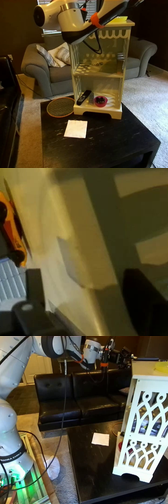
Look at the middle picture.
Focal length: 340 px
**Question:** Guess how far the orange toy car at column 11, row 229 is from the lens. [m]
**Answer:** About 0.286 metres.

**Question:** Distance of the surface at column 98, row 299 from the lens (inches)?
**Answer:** 6.1 inches.

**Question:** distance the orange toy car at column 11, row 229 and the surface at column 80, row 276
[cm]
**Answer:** 14.9 centimetres

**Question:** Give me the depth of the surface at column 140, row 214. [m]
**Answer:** It's roughly 0.184 metres from the lens.

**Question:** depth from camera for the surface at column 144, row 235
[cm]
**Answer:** Its depth is about 18.7 centimetres.

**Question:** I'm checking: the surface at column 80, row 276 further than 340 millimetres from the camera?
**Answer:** Nope.

